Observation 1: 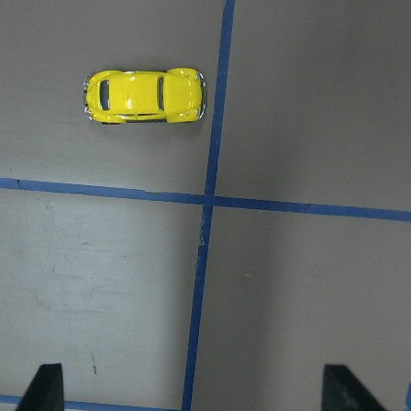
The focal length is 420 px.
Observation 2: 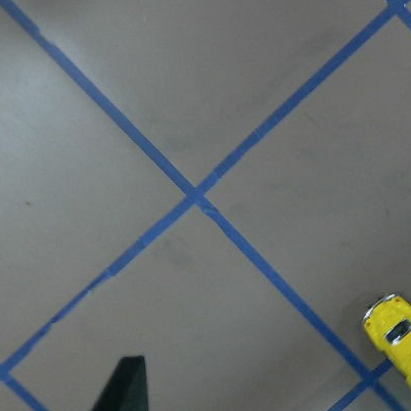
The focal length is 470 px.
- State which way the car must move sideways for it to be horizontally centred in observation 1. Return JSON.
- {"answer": "right"}
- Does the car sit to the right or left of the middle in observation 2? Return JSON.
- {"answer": "right"}
